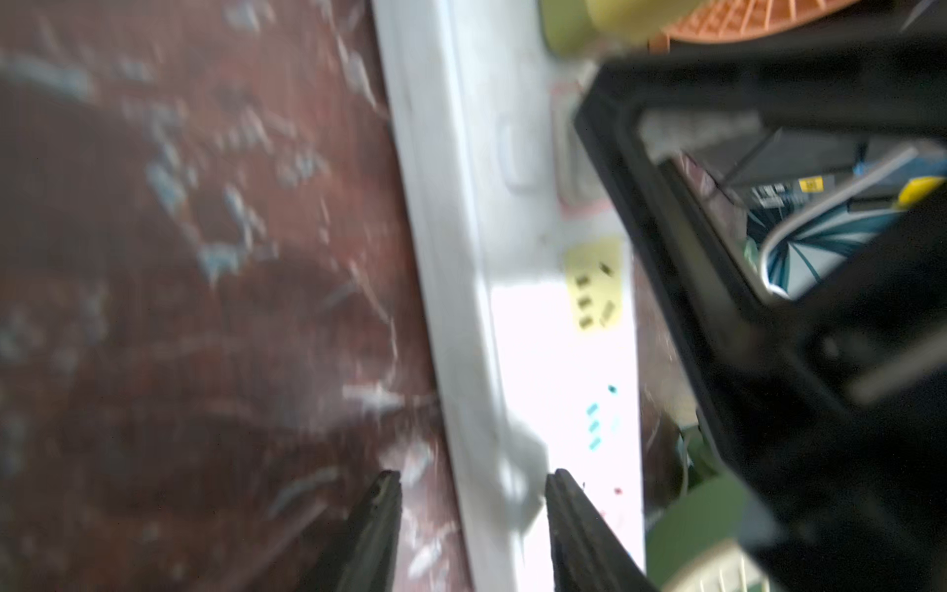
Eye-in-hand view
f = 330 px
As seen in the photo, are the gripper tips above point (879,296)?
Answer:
No.
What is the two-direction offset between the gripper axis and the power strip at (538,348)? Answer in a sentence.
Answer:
Move 1.9 cm right and 3.2 cm up.
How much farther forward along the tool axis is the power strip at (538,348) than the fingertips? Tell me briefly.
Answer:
1.7 cm.
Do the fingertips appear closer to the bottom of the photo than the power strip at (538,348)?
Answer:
Yes.
